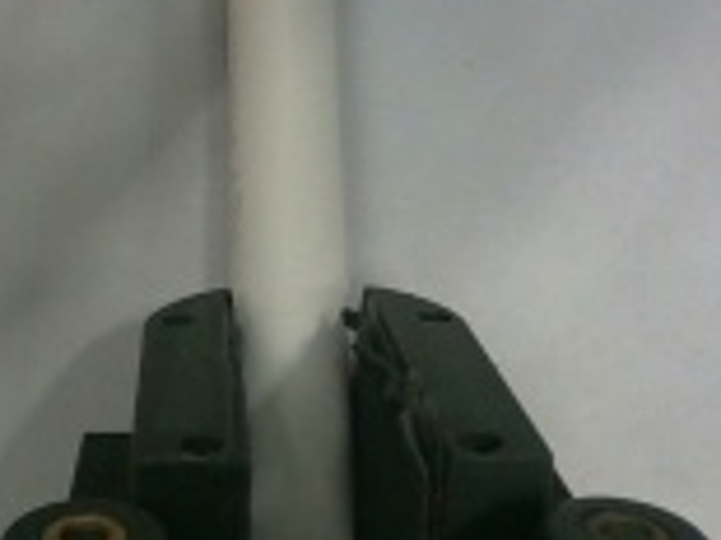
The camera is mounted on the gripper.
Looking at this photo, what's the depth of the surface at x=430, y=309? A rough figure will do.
9 cm.
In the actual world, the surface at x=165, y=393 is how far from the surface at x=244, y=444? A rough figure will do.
1 cm.
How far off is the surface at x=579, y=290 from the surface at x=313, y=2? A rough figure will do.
5 cm.
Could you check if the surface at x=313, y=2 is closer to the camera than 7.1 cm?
No.
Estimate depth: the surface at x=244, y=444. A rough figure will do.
7 cm.
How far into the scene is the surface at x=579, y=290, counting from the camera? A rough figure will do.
12 cm.
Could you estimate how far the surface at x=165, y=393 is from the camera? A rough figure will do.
8 cm.
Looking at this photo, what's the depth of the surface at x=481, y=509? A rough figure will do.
7 cm.
